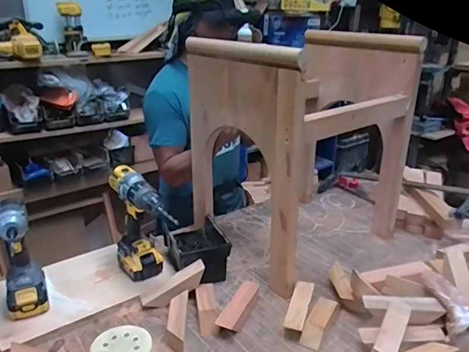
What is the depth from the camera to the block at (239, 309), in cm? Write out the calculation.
Edges: (254, 282), (225, 329)
True size across the view ≈ 12.5 cm
Size in the image = √((254 - 225)² + (329 - 282)²) = 55 px
Focal length ≈ 420 px
Depth = focal length · true size / size in the image = 420 · 12.5 / 55 = 95.5 cm
